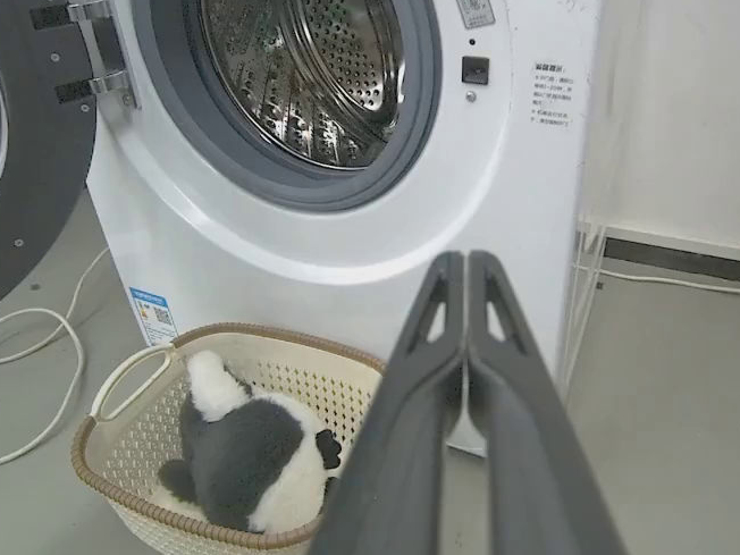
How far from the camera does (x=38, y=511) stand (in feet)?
2.364

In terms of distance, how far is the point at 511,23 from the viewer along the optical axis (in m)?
0.385

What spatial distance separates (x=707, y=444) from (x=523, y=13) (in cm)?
60.2

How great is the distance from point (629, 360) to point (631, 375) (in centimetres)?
3.4

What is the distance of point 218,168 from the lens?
648 millimetres

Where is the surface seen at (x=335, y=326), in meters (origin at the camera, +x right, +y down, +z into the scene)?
(-0.038, 0.055, 0.662)

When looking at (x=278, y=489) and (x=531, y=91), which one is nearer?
(x=531, y=91)

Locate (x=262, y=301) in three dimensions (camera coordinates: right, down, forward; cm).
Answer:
(-12.6, 2.7, 70.4)

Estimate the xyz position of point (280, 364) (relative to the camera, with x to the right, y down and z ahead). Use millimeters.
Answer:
(-106, 105, 715)

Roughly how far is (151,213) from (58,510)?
0.363m

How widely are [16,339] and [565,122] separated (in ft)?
3.163

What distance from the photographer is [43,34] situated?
0.566 meters

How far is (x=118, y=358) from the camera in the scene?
0.933m

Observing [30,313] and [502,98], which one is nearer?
[502,98]

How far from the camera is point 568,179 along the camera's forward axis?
16.77 inches

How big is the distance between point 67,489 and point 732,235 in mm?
1054

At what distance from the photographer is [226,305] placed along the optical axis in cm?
74.6

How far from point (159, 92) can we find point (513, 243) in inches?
16.52

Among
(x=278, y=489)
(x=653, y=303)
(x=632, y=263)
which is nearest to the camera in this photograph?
(x=278, y=489)

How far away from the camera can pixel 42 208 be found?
24.43 inches

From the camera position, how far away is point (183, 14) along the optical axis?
61.0cm

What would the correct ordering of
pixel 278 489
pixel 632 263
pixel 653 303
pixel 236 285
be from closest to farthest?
pixel 278 489
pixel 236 285
pixel 653 303
pixel 632 263

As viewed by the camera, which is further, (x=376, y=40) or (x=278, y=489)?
(x=376, y=40)
